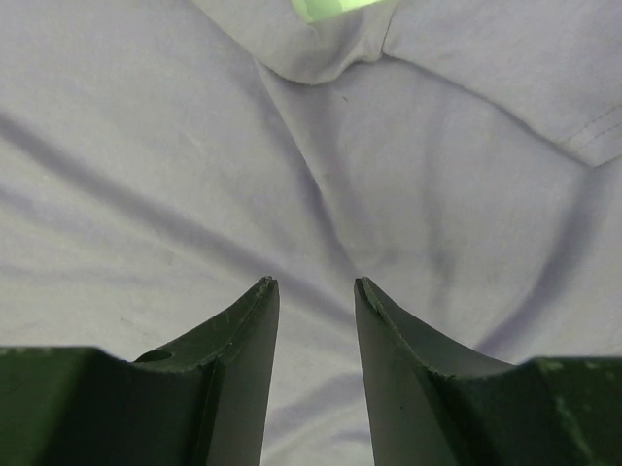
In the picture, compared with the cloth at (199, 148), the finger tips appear lower.
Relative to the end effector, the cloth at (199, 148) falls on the left.
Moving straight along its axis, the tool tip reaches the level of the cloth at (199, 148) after 73 millimeters.
